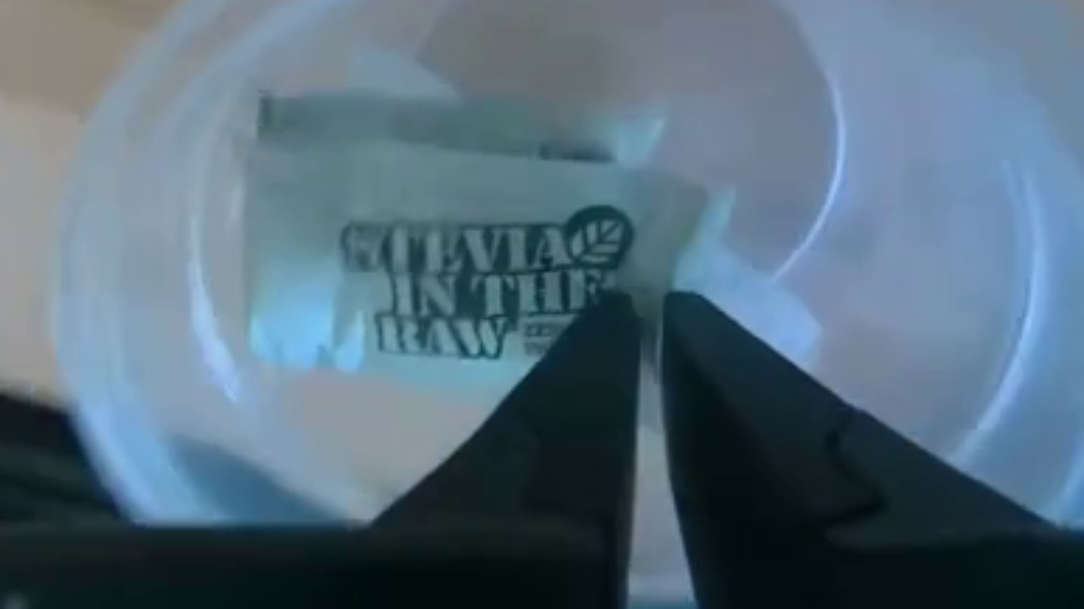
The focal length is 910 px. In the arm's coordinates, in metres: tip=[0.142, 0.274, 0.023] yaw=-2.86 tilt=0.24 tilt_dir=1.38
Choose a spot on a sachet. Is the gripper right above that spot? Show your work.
Sachet: pixel (447, 273)
Spot straight below the gripper: (665, 245)
Offset right in the picture ≈ -0.027 m
Offset up in the picture ≈ 0.001 m
Picture right, in the arm's axes = (cos(yaw), sin(yaw)) = (cos(-2.86), sin(-2.86)) = (-0.961, -0.278)
Picture up, in the arm's axes = (-sin(yaw), cos(yaw)) = (0.278, -0.961)
Move = offset right * picture right + offset up * picture up = -0.027 * (-0.961, -0.278) + 0.001 * (0.278, -0.961) = (0.026, 0.007) m
Goal = tip + move = (0.142, 0.274) + (0.026, 0.007) = (0.168, 0.281) m
Distance to move = sqrt(0.026^2 + 0.007^2) = 0.027 m
Lined up (within 0.02 m)? 0.027 >= 0.02, so no
